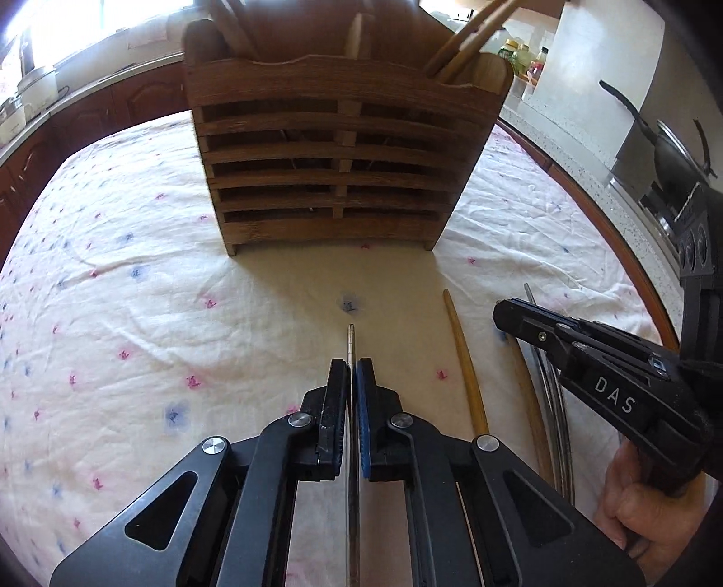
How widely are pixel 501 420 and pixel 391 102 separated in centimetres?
16.7

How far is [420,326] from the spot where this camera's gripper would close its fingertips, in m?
0.049

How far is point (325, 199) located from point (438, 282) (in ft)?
0.285

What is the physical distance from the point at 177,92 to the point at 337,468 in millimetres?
1239

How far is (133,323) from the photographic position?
4.92 inches

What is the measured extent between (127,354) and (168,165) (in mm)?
197

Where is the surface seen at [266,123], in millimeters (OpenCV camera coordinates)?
(-35, -74, 100)

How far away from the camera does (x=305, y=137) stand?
0.110 meters

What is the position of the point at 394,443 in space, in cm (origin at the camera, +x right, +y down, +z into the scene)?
(1.3, 4.3, 7.2)

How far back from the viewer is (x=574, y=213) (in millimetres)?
281

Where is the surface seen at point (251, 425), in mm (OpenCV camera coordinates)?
(-43, 58, 110)

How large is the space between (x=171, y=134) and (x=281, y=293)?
11.21 inches

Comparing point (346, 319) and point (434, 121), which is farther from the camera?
point (346, 319)

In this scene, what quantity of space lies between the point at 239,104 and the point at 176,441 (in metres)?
0.150

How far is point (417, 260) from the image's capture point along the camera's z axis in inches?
7.08

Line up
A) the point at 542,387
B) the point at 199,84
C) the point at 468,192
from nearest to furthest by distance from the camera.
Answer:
the point at 199,84, the point at 542,387, the point at 468,192

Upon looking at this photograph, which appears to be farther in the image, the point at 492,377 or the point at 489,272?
the point at 489,272

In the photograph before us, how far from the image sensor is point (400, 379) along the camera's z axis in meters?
0.133

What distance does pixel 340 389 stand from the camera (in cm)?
9.7

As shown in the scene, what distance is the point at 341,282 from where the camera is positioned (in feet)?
0.527

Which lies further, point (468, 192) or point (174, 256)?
point (468, 192)

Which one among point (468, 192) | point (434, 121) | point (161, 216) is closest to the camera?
point (434, 121)

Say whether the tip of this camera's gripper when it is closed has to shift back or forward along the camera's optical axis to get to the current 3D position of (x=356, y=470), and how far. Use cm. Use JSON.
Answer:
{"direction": "back", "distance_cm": 2.9}

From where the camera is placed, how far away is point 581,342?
0.303 feet

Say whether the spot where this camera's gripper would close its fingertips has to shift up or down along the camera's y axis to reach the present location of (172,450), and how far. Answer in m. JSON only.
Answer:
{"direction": "down", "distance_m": 0.036}

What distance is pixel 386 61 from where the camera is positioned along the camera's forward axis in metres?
0.082

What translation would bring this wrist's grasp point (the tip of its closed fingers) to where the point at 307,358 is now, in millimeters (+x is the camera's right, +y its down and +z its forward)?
(-19, -5, 2)
